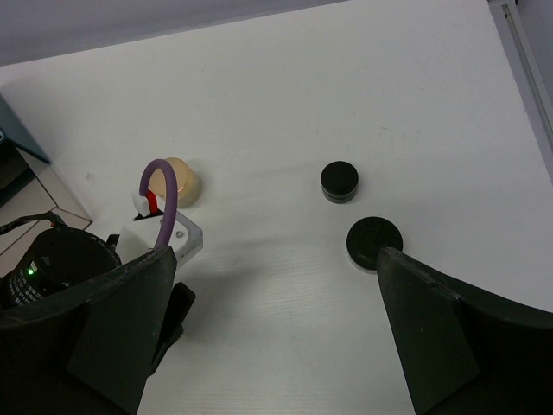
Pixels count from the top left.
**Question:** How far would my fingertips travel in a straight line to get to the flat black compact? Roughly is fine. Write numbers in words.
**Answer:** twenty-six centimetres

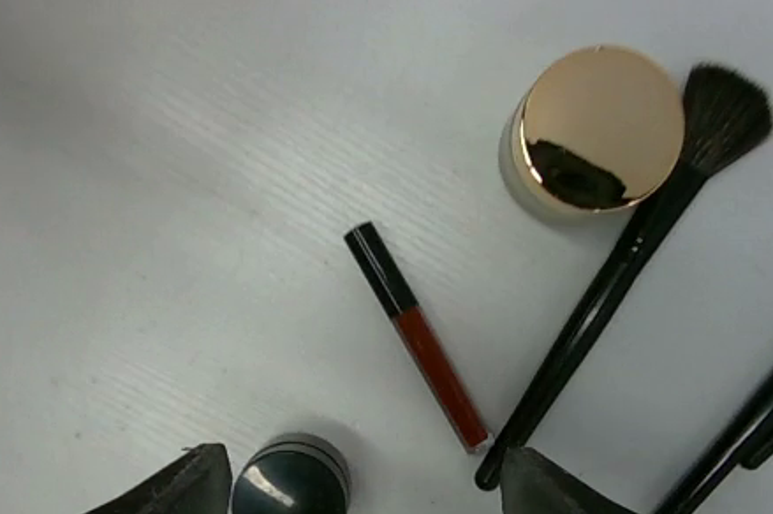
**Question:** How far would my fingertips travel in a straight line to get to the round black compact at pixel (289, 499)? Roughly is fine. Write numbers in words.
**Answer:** twelve centimetres

